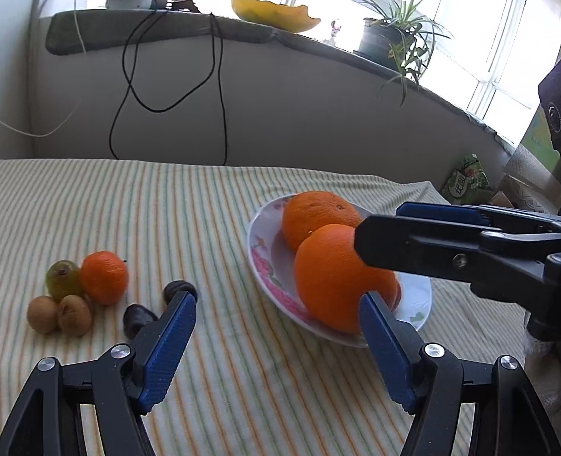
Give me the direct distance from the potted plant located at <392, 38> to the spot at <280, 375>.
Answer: They're about 24.9 in apart.
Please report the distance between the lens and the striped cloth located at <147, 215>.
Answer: Roughly 9.6 in from the viewpoint.
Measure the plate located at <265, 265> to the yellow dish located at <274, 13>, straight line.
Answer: It comes to 18.3 in.
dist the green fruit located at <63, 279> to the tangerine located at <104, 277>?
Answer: Looks like 1.3 in.
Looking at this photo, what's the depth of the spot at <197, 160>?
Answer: 21.1 in from the camera.
